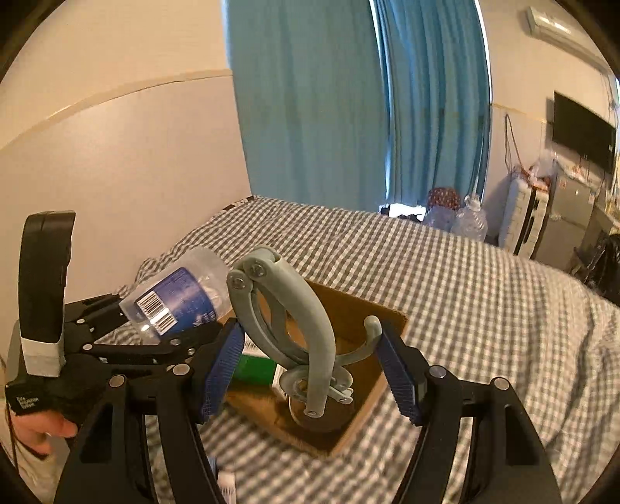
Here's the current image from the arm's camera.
Report the depth value at the jar seen at (174, 298). Answer in meters. Answer: 0.164m
Could you estimate how far the green packet seen at (255, 368) is from the camera (meters)? Answer: 0.261m
Taking depth into account, what's the distance between the jar seen at (174, 298) and the grey folding holder seen at (305, 306) (meters)? Answer: 0.125m
the depth at the box seen at (364, 411) (meters)? Answer: 0.196m
Is the grey folding holder seen at (305, 306) farther from the camera than pixel (186, 377), or is it the other way around? Answer: the grey folding holder seen at (305, 306)
